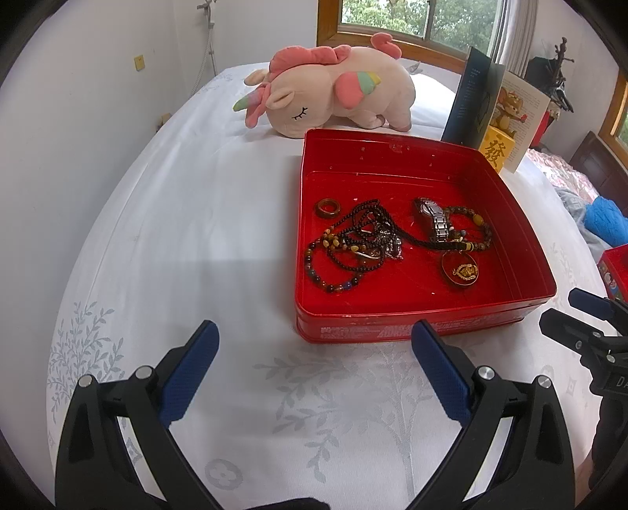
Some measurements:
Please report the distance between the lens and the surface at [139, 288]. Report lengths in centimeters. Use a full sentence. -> The distance from the camera to the surface at [139, 288] is 21.8 cm.
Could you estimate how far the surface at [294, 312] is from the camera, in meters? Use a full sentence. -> The camera sees the surface at [294, 312] at a depth of 0.209 m.
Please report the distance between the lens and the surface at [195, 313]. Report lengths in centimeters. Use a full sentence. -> In camera coordinates, the surface at [195, 313] has a depth of 20.6 cm.
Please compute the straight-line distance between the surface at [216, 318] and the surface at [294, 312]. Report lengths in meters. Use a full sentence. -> A straight line from the surface at [216, 318] to the surface at [294, 312] would be 0.073 m long.
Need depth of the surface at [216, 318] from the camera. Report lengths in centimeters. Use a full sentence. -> The estimated depth of the surface at [216, 318] from the camera is 20.4 cm.
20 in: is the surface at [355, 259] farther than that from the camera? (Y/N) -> N
